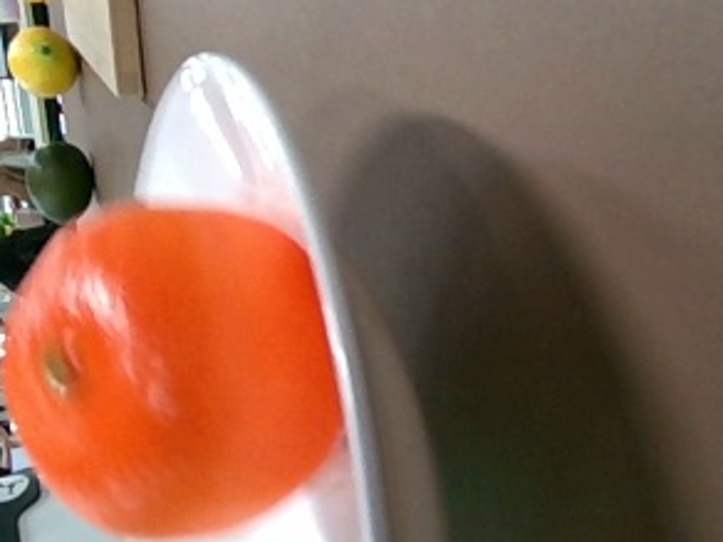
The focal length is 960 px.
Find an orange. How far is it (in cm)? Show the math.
Pixel: (172, 392)
Opposite edges: (128, 200), (203, 534)
Apparent size = √((203 − 128)² + (534 − 200)²) = 342 px
Real size ≈ 6.9 cm
Depth = focal length × real size / apparent size = 960 × 6.9 / 342 = 19.4 cm
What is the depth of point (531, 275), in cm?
17.6
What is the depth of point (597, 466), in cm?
16.4
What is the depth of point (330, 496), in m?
0.229
